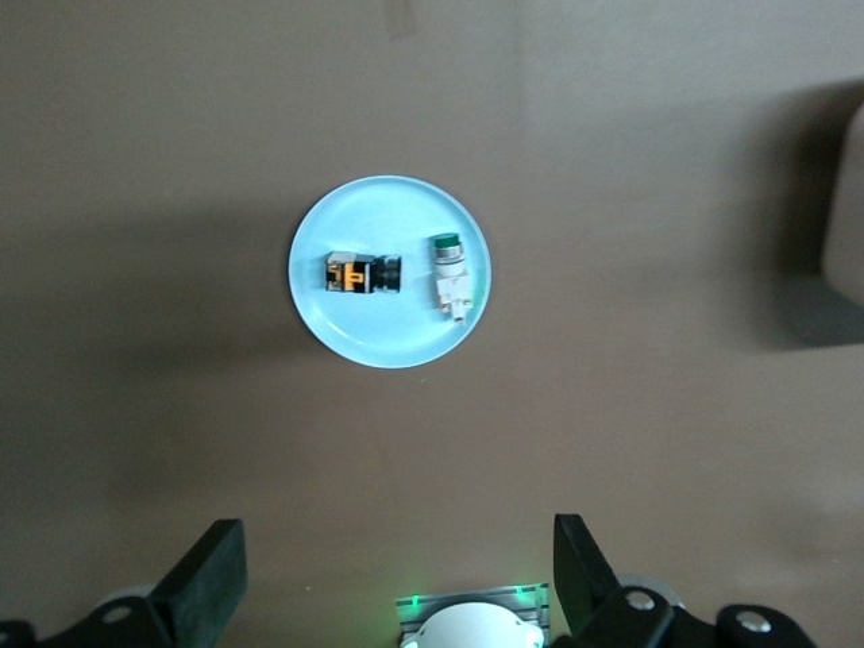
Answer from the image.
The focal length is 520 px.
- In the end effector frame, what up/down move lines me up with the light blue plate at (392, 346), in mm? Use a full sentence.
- Viewed through the wrist-mounted camera, the light blue plate at (392, 346) is displaced vertically from the gripper's boresight by 14 mm up.
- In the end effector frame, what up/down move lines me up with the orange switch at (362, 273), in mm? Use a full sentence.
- Viewed through the wrist-mounted camera, the orange switch at (362, 273) is displaced vertically from the gripper's boresight by 85 mm up.
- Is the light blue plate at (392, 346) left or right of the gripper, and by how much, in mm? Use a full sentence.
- The lateral move that lines the hand up with the light blue plate at (392, 346) is 35 mm left.
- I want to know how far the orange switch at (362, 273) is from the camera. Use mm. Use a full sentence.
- The distance from the camera to the orange switch at (362, 273) is 463 mm.
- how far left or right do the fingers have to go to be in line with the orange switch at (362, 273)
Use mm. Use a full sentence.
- The left/right displacement of the orange switch at (362, 273) relative to the tool tip is 56 mm left.
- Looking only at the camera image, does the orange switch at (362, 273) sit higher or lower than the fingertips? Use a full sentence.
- In the camera image, the orange switch at (362, 273) appears higher than the fingertips.
